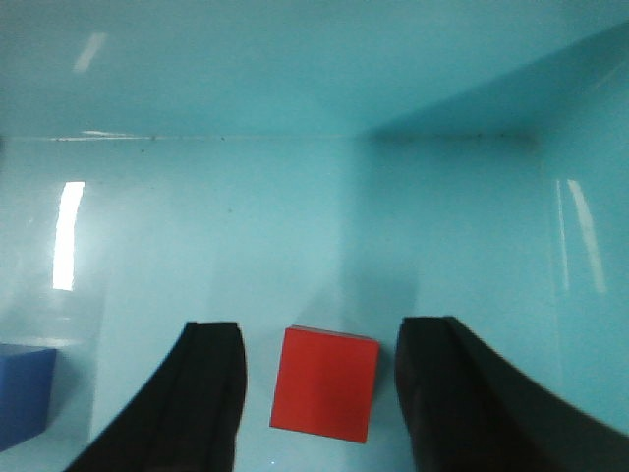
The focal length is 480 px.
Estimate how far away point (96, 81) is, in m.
0.17
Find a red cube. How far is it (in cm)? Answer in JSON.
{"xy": [324, 383], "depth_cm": 16.1}
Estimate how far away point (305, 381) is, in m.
0.16
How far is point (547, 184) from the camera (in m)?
0.19
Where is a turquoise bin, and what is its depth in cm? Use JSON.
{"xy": [294, 78], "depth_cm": 16.6}
